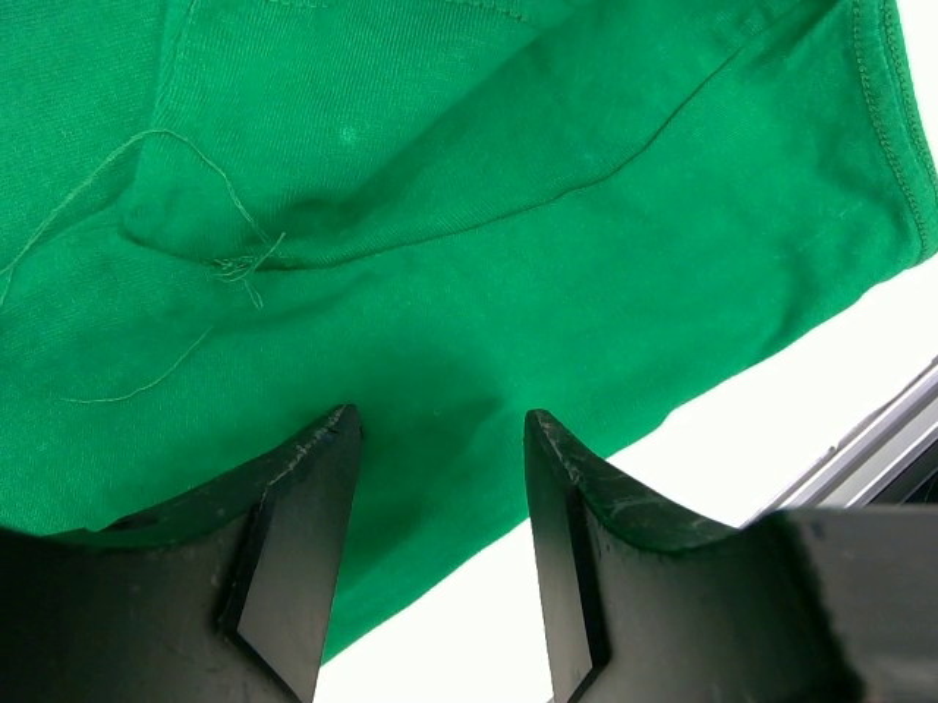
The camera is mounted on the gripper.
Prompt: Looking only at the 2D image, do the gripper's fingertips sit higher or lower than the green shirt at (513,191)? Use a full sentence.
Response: In the 2D image, the gripper's fingertips appear lower than the green shirt at (513,191).

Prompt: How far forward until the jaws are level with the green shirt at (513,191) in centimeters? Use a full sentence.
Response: The gripper's remaining advance to be level with the green shirt at (513,191) is 4.5 cm.

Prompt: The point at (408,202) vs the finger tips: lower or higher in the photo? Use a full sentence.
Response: In the photo, the point at (408,202) appears higher than the finger tips.

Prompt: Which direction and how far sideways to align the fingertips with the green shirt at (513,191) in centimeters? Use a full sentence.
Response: The lateral shift required before the jaws line up with the green shirt at (513,191) is 1.9 cm right.

